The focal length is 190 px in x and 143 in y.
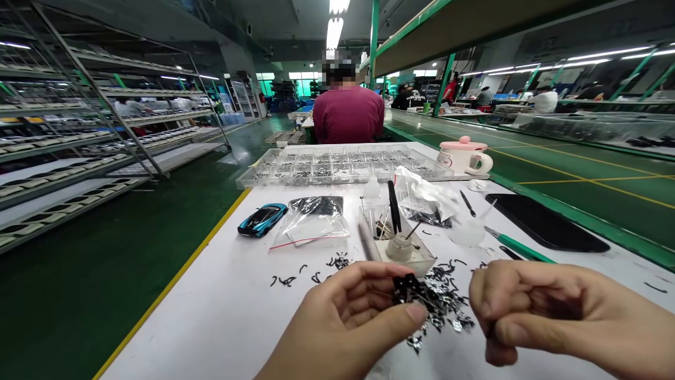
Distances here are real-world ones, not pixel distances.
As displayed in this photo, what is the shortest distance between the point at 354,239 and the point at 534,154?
2.856ft

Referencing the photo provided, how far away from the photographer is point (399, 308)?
0.388ft

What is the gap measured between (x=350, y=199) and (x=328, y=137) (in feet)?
2.938

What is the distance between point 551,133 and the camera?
0.948m

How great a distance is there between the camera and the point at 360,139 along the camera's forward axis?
112.8 cm

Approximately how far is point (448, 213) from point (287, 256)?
0.902 feet

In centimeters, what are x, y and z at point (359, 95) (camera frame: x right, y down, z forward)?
(11.8, -67.6, 101.2)

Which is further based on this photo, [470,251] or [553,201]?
[553,201]

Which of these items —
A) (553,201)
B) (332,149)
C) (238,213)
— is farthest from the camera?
(332,149)

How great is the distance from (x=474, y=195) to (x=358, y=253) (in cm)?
32.4

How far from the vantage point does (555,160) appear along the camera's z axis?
65.7 cm

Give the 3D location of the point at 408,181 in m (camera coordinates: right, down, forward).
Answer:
(0.126, -0.019, 0.336)

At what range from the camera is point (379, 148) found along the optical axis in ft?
2.248

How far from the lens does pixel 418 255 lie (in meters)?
0.229

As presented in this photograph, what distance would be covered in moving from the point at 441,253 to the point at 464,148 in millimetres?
373

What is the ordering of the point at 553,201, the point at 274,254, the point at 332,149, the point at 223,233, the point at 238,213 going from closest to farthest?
the point at 274,254 < the point at 223,233 < the point at 238,213 < the point at 553,201 < the point at 332,149

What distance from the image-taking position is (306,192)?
0.430 m

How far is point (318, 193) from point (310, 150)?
0.322 metres

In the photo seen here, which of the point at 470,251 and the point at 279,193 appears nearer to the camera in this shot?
the point at 470,251

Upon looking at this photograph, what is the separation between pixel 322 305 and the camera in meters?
0.123

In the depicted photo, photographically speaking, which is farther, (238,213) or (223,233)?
(238,213)

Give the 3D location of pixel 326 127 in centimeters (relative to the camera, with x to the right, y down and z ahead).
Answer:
(-6.7, -48.9, 109.9)

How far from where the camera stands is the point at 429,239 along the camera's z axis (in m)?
0.293
